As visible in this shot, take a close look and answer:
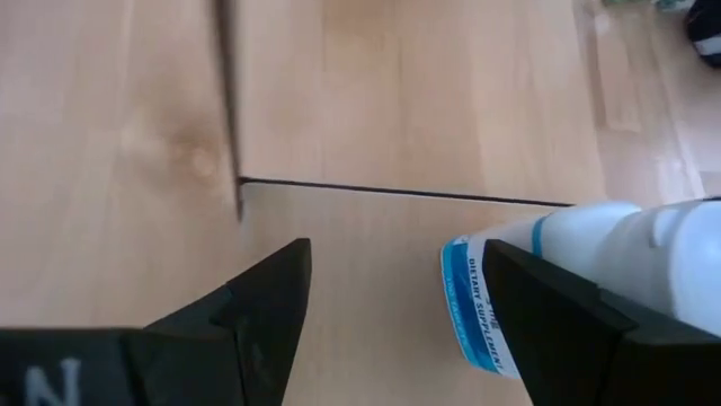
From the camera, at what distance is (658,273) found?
0.071 metres

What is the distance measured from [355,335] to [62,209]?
0.456ft

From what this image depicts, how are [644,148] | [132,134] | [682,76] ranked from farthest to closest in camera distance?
[682,76] → [644,148] → [132,134]

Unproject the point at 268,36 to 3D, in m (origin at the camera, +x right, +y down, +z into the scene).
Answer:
(-0.049, -0.091, 0.200)

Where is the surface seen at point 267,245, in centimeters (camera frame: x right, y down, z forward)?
(-4.3, 2.1, 17.3)

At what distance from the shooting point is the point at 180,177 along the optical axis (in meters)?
0.169

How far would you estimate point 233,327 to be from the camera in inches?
2.41

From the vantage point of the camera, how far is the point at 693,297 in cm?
6.6

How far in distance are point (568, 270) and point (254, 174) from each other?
0.140 m

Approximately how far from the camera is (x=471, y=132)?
223 mm

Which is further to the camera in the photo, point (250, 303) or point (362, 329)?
point (362, 329)

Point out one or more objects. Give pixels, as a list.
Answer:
- blue label (460,296)

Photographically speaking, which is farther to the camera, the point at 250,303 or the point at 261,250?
the point at 261,250

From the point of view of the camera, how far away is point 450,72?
9.06 inches

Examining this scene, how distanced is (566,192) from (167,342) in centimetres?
24.6

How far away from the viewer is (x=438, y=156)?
0.212 m

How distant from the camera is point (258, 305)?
7.0 centimetres

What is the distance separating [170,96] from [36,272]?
0.094 metres
